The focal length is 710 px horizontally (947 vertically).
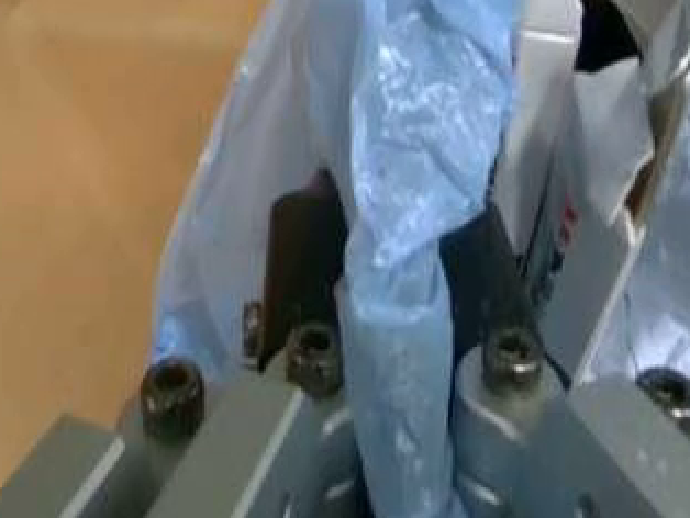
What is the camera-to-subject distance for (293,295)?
104mm

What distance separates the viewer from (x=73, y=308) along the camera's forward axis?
1.370 ft

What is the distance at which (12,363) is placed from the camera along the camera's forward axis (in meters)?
0.407

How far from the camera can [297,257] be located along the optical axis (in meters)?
0.108

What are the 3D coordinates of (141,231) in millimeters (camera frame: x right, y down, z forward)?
(-125, -13, 433)

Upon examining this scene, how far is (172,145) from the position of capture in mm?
456

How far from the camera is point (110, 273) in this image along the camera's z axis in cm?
42.5

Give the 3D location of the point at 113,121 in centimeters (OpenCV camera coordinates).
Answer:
(-15.6, -6.9, 46.8)

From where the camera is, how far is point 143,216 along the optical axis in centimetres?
43.8

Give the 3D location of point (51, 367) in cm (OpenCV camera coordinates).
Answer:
(-16.8, 4.6, 40.5)

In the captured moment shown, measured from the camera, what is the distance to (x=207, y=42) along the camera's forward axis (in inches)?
19.34

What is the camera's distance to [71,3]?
505 millimetres
